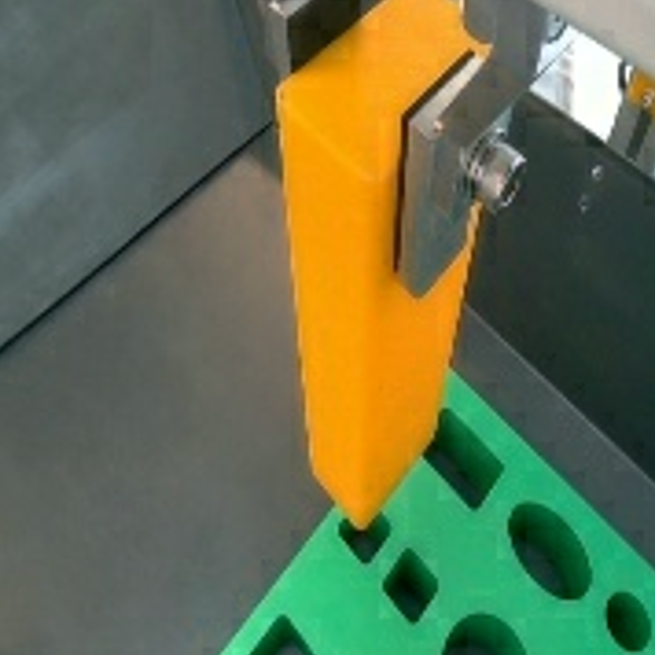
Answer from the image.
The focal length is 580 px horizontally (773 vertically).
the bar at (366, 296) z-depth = 5 in
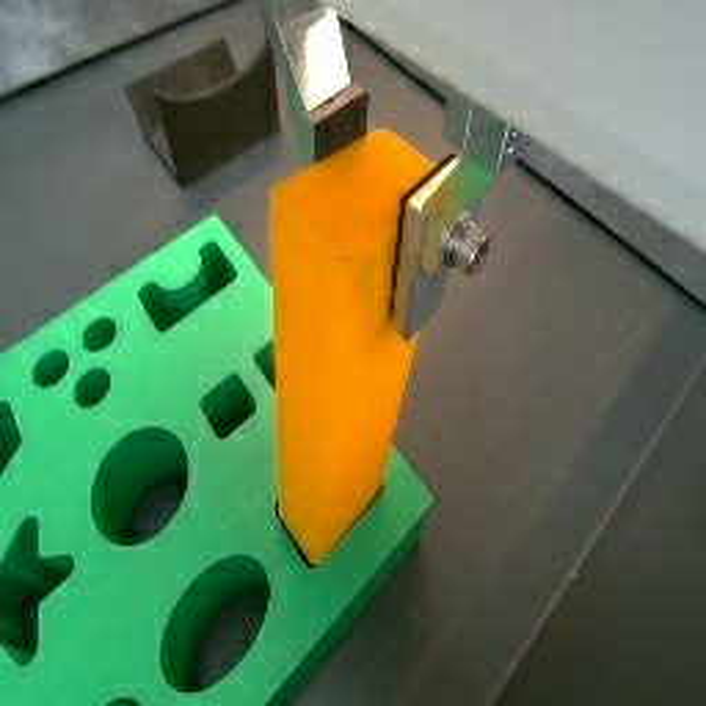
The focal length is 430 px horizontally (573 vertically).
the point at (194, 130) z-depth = 16 in
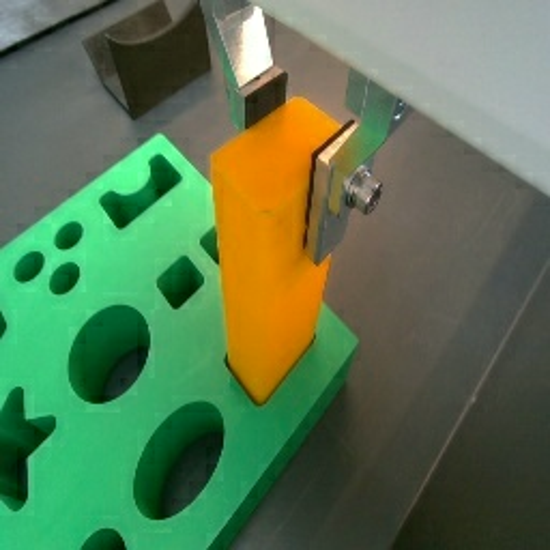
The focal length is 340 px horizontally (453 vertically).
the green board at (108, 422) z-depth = 8 in
